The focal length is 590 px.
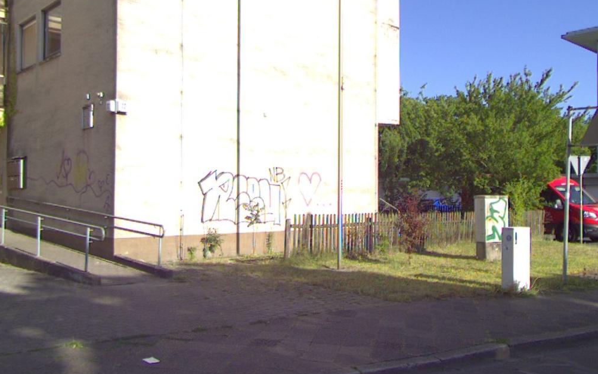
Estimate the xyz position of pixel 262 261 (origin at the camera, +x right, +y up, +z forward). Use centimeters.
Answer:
(-73, -142, 1163)

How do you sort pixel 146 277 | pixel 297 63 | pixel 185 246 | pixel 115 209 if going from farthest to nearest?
pixel 297 63
pixel 185 246
pixel 115 209
pixel 146 277

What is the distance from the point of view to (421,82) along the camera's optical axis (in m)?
58.7

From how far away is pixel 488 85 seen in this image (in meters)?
20.1

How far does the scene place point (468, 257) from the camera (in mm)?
12603

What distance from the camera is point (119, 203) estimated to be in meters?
11.7

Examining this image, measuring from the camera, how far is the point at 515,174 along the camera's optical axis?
1947cm

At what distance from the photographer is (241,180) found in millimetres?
13908

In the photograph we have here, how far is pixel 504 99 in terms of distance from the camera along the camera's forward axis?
815 inches

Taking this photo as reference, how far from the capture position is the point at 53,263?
10038mm

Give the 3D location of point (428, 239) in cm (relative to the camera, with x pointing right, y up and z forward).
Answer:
(329, -128, 1513)

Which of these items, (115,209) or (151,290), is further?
(115,209)

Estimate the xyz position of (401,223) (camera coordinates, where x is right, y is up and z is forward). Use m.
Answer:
(2.01, -0.70, 11.76)

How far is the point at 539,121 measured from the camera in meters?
19.9

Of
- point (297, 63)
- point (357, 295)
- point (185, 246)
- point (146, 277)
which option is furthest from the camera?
point (297, 63)

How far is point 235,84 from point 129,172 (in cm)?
348

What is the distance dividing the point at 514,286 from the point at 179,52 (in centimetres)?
809

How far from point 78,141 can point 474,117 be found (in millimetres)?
13707

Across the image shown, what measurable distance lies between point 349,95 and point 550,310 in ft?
32.4

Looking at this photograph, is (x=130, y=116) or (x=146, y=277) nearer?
(x=146, y=277)

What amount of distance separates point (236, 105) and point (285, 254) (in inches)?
158

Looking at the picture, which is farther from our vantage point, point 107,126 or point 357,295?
point 107,126

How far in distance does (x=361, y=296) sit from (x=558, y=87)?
13.6 meters
